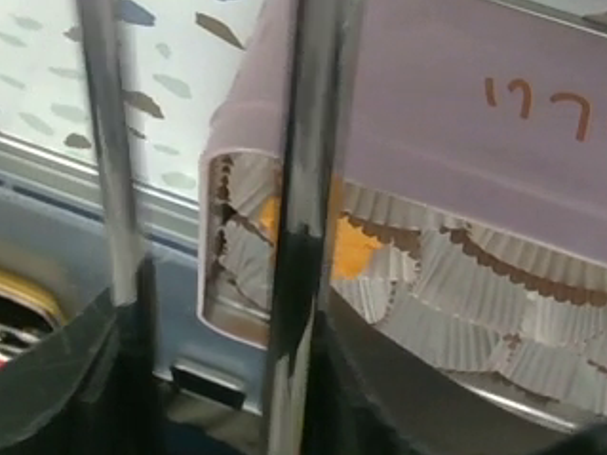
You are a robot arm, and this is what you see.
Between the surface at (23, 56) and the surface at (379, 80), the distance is 6.6in.
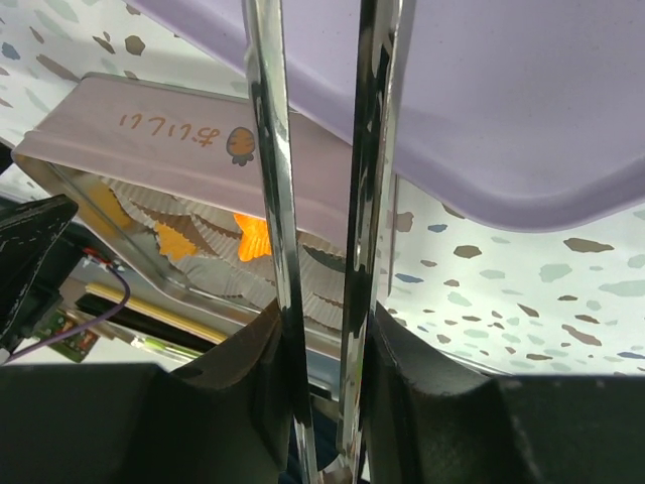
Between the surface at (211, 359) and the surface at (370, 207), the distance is 1.7in.
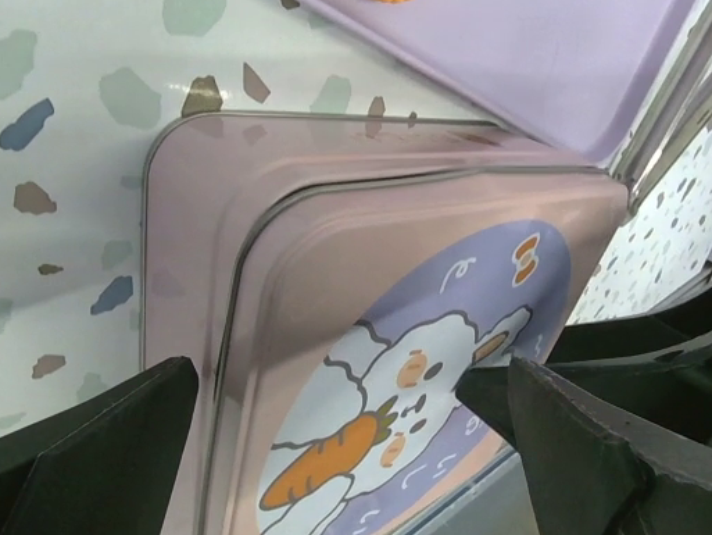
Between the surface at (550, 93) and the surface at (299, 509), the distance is 8.9in.
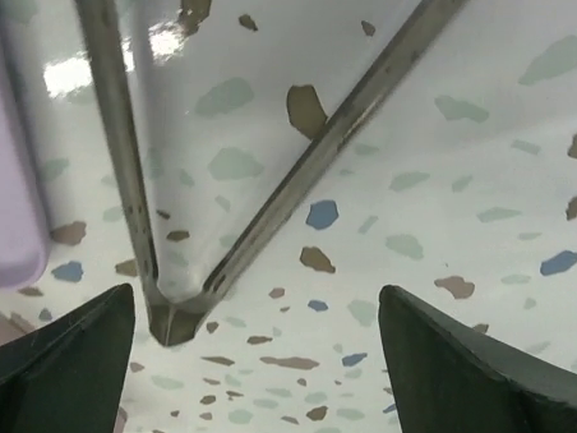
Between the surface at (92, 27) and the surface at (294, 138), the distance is 2.8in.
